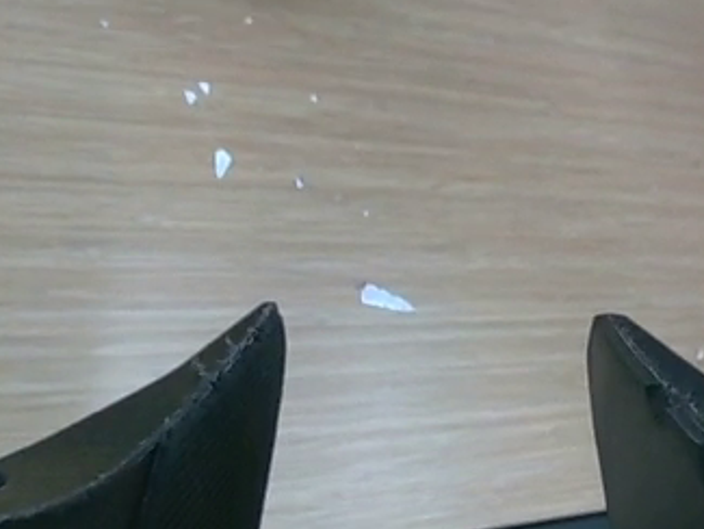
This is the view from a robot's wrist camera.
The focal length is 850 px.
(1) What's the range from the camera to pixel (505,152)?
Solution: Roughly 0.569 metres.
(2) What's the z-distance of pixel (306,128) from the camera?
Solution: Looks like 0.519 metres.
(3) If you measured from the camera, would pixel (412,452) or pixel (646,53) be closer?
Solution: Pixel (412,452), by the look of it.
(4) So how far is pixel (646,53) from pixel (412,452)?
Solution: That's roughly 0.353 metres.
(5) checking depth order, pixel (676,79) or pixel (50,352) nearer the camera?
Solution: pixel (50,352)
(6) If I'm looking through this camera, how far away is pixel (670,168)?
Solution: It's 0.623 metres away.
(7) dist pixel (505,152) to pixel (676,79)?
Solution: The distance is about 0.179 metres.
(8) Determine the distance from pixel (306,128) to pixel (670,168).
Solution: Roughly 0.289 metres.
